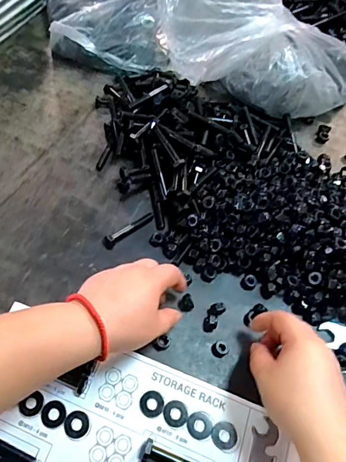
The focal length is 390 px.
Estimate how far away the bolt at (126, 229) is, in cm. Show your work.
Opposite edges: (103, 245), (152, 212)
Physical size ≈ 7.2 cm
Size in the image = √((152 - 103)² + (245 - 212)²) = 59 px
Depth = focal length × physical size / size in the image = 390 × 7.2 / 59 = 47.6 cm
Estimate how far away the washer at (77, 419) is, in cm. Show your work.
Opposite edges: (76, 410), (76, 439)
Physical size ≈ 2.7 cm
Size in the image = 439 - 410 = 29 px
Depth = focal length × physical size / size in the image = 390 × 2.7 / 29 = 36.3 cm
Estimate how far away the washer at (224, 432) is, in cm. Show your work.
Opposite edges: (224, 421), (224, 450)
Physical size ≈ 2.9 cm
Size in the image = 450 - 421 = 29 px
Depth = focal length × physical size / size in the image = 390 × 2.9 / 29 = 39.0 cm
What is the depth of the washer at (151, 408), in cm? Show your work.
Opposite edges: (152, 390), (152, 417)
Physical size ≈ 2.7 cm
Size in the image = 417 - 390 = 27 px
Depth = focal length × physical size / size in the image = 390 × 2.7 / 27 = 39.0 cm
